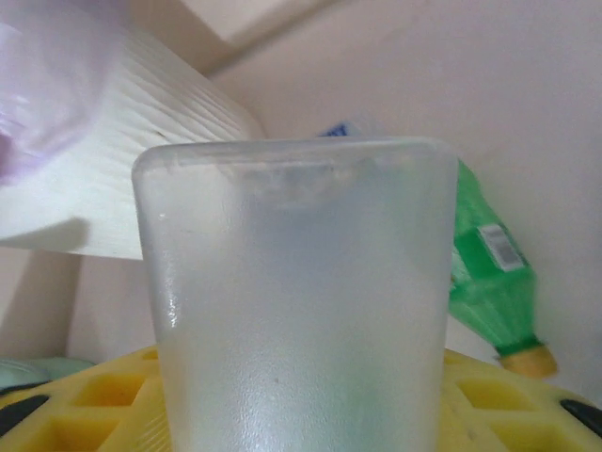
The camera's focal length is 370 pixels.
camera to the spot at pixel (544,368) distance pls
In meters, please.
approximately 0.217 meters
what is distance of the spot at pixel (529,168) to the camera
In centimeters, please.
approximately 27.9 centimeters
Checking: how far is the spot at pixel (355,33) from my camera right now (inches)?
approximately 16.2 inches
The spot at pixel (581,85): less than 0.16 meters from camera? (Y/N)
N
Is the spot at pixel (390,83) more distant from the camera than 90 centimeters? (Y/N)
N
